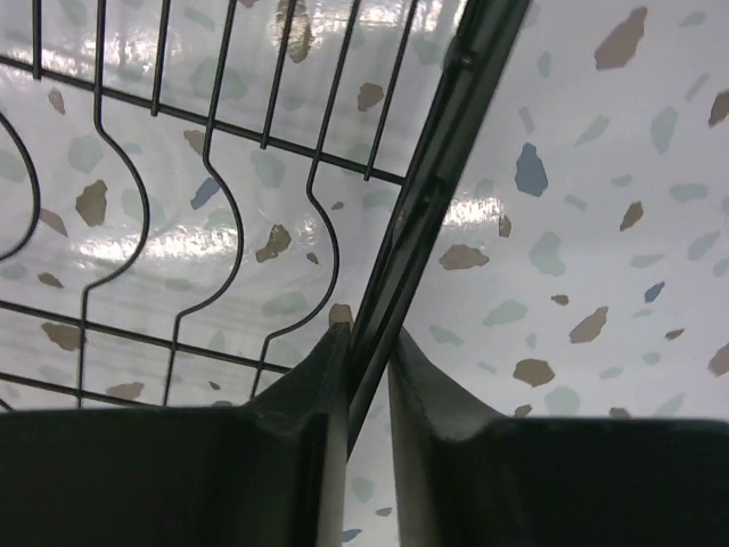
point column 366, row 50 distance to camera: 0.158 m
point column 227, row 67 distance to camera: 0.159 m
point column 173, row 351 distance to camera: 0.210 m
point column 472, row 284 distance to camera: 0.198 m
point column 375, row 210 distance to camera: 0.183 m
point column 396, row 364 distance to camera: 0.108 m
